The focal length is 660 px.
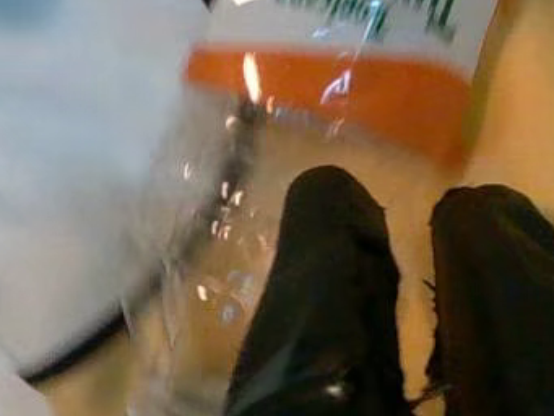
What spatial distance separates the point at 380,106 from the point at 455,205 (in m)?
0.029

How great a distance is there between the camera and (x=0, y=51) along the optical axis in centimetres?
16.4

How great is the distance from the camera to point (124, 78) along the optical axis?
0.499ft

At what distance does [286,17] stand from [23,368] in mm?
110

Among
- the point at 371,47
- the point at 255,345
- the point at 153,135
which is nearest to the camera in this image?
the point at 255,345

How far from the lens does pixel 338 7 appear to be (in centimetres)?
10.7

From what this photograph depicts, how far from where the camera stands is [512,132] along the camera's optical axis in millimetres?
117

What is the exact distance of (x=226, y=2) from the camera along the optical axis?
11.6cm

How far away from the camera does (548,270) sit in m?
0.072

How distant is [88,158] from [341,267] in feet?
0.319

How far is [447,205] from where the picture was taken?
0.087 meters

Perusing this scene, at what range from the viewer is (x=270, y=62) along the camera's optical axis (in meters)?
0.111

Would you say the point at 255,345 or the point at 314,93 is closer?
the point at 255,345

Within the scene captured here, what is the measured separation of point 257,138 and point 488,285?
0.208ft

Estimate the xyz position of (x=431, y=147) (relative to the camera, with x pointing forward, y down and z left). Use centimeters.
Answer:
(11.2, -1.1, -2.7)

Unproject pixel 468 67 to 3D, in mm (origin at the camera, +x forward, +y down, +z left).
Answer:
(111, -25, -34)

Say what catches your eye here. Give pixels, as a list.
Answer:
- clear bottle (327, 43)
